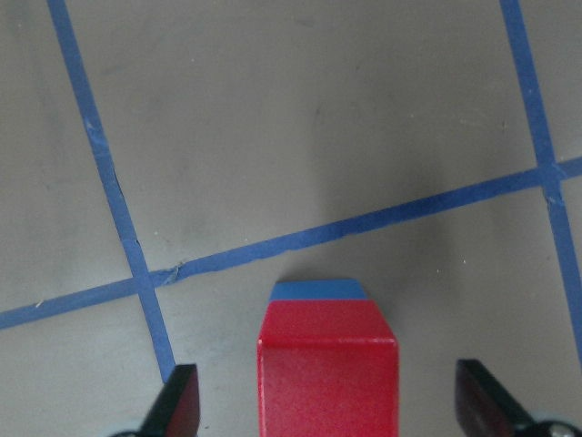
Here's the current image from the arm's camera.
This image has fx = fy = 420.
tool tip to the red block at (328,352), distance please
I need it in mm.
My estimate: 19mm.

